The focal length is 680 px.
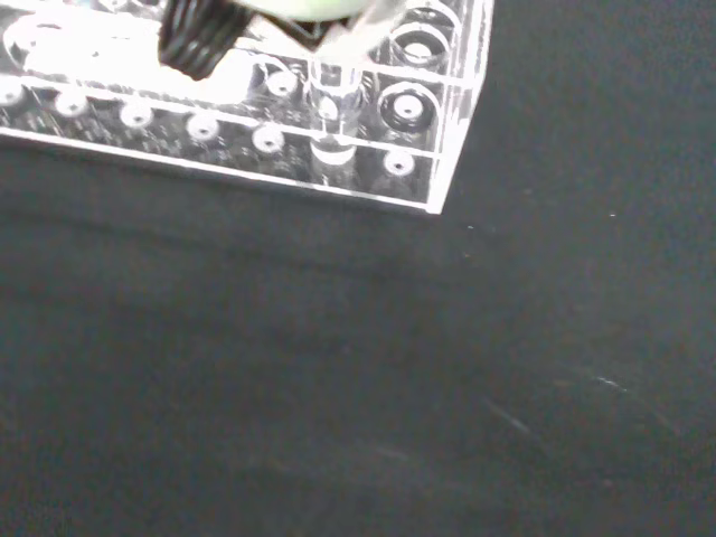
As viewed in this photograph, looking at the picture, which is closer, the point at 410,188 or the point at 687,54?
the point at 410,188

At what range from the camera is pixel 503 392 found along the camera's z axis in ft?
0.740

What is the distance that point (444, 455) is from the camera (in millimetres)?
216

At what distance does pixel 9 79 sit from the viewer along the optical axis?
0.848 feet

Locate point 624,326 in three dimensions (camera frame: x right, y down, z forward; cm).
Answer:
(9.1, 2.0, 23.8)

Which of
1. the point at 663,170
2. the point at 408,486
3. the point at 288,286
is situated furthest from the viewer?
the point at 663,170

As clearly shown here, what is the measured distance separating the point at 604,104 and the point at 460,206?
0.254 feet

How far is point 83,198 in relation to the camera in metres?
0.244

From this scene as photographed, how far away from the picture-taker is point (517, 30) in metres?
0.288

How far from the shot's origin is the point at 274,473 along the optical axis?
0.211 metres

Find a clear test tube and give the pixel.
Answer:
[332,96]

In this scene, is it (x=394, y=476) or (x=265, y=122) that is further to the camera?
(x=265, y=122)

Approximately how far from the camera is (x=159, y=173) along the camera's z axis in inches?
9.84

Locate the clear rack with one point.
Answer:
[335, 147]

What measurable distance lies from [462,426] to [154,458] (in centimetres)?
9.6

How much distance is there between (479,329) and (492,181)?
60mm

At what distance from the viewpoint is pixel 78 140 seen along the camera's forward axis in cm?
25.3

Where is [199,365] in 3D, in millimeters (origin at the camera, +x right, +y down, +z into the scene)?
(-53, 31, 223)

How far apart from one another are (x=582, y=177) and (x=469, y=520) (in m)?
0.133
